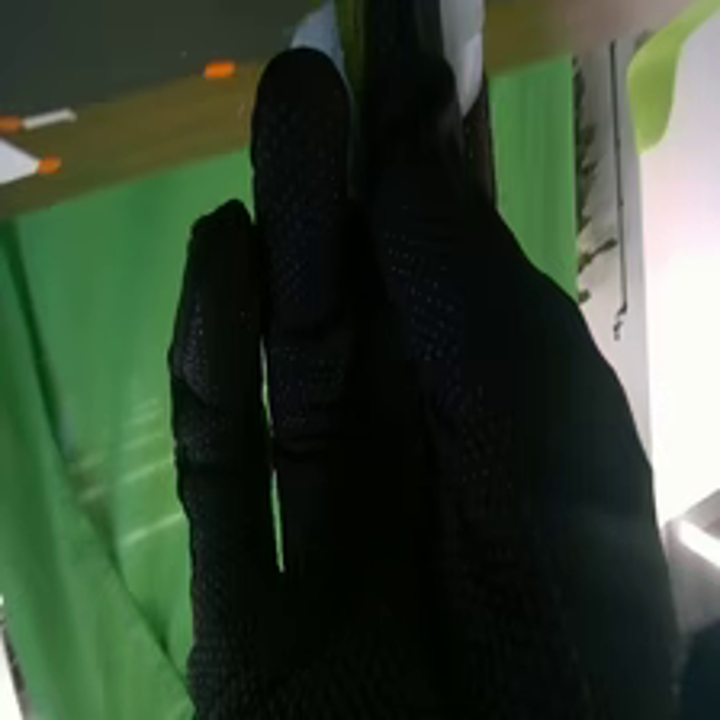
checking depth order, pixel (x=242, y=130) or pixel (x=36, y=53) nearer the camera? Pixel (x=36, y=53).
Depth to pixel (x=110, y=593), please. Roughly 1102 millimeters.
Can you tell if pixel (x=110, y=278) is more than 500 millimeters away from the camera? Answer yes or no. Yes.
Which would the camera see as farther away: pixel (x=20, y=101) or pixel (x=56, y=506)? Pixel (x=56, y=506).
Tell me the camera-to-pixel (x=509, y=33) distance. Roughly 319 millimeters.
